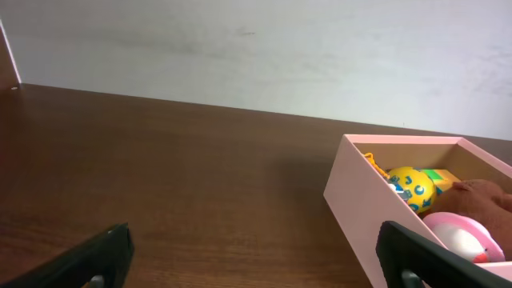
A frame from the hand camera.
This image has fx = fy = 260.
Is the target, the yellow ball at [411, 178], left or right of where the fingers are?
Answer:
Right.
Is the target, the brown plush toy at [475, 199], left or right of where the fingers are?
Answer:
Right.
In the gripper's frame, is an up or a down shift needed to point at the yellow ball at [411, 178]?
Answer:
Down.
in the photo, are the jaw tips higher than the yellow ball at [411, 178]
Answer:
No.
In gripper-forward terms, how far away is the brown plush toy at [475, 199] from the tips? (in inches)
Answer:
6.4 inches.
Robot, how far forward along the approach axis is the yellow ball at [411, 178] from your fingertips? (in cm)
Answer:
21.0 centimeters.
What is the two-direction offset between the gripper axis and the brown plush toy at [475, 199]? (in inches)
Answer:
Right by 9.7 inches; down by 4.3 inches.
